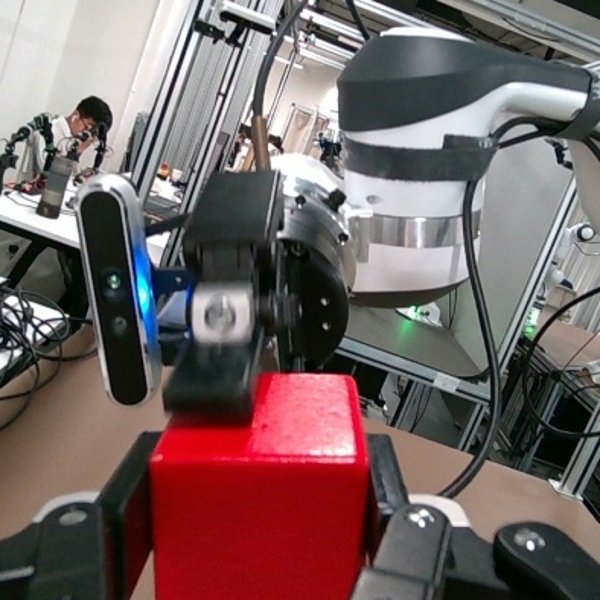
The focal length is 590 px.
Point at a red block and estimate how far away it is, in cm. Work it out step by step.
Position in the image: (259, 501)
Endpoints: (151, 487), (369, 487)
Size in the image = 369 − 151 = 218 px
True size ≈ 4.8 cm
Depth = focal length × true size / size in the image = 590 × 4.8 / 218 = 13.0 cm
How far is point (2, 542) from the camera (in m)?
0.113
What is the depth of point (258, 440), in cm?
13.5
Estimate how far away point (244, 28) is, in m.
1.209
